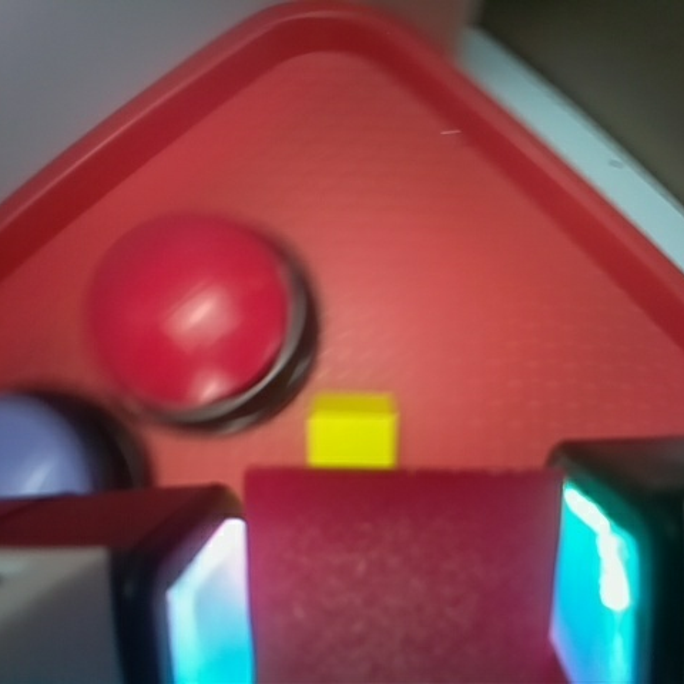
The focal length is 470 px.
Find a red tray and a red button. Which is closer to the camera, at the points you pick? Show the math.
Red tray: at (489, 292), depth ≈ 20.5 cm
Red button: at (187, 295), depth ≈ 15.6 cm
Comparison: 15.6 < 20.5
Closer: red button
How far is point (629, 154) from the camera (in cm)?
22.9
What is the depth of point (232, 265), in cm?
16.1
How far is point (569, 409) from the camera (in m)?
0.198
